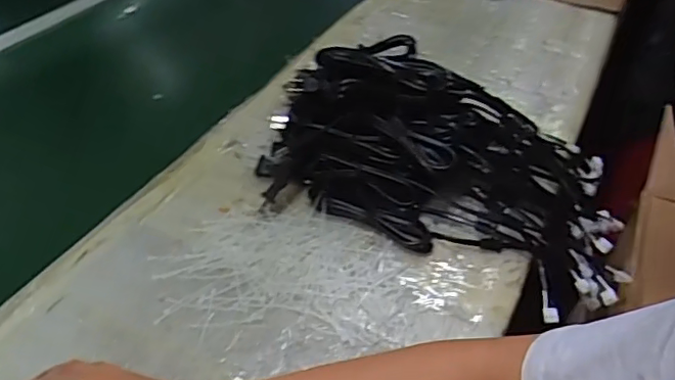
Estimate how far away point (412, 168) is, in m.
0.630
